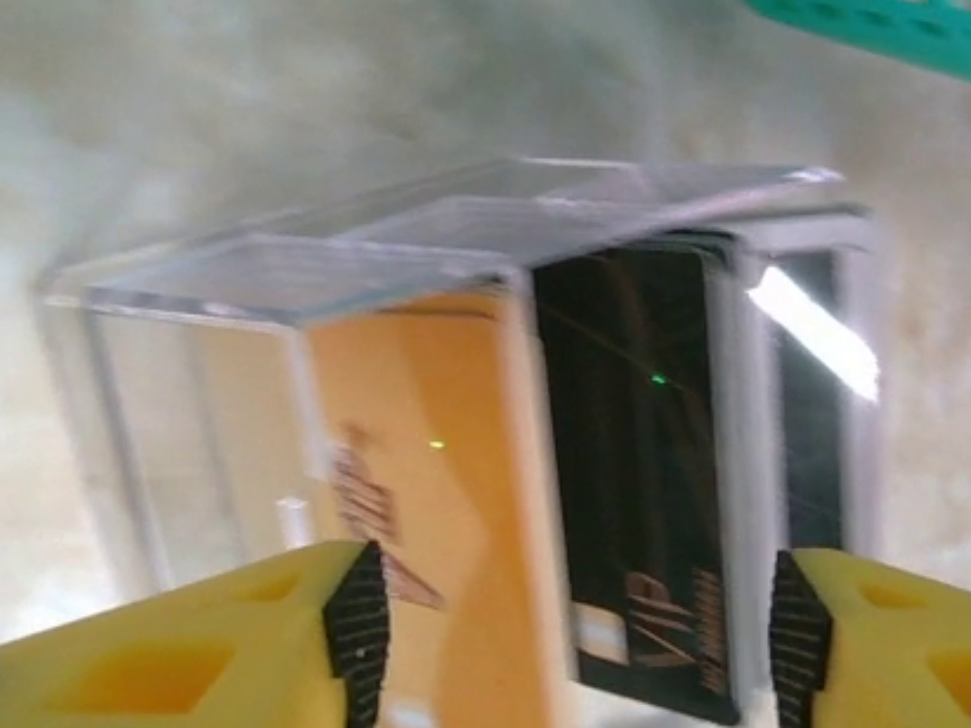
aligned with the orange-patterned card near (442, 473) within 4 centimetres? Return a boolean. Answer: True
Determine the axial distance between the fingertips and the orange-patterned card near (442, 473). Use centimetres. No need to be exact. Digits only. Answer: 4
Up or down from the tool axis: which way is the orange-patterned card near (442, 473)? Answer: down
